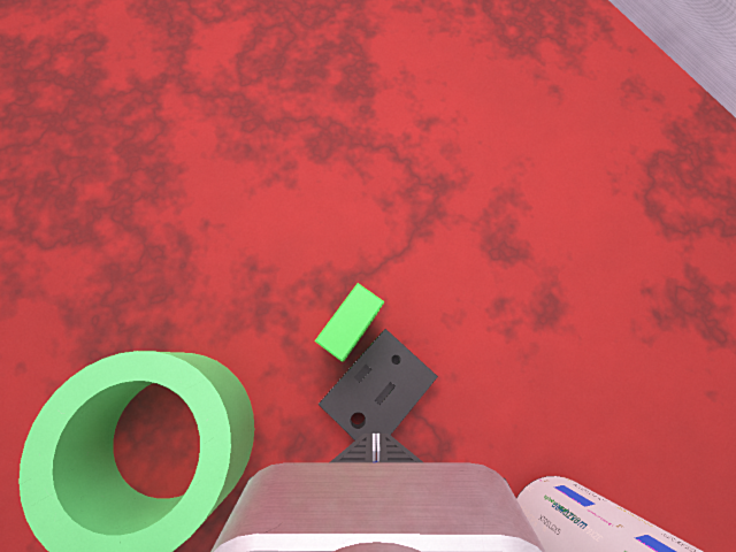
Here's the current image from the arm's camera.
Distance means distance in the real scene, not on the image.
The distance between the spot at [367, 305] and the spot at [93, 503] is 0.190 m.
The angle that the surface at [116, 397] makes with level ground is 90°.
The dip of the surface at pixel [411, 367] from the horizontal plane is 0°.
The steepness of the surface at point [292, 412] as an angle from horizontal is 0°.
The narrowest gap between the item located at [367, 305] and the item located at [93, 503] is 0.061 m.
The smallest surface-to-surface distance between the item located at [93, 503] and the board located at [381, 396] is 0.046 m.
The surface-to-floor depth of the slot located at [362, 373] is 0.003 m.
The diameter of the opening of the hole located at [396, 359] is 0.007 m.
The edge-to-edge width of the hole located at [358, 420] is 0.010 m.
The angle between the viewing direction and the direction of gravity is 14°.
